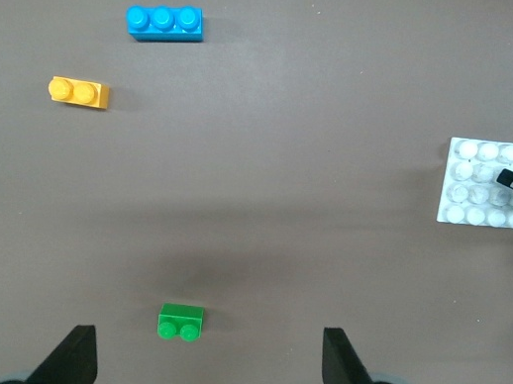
If you walked around to the far side and faced the camera, would the green brick at 178,320 be on your right or left relative to the yellow block at 81,92?
Left
Counting sideways only, which of the green brick at 178,320 or the yellow block at 81,92 sits farther from the left side of the frame?
The green brick
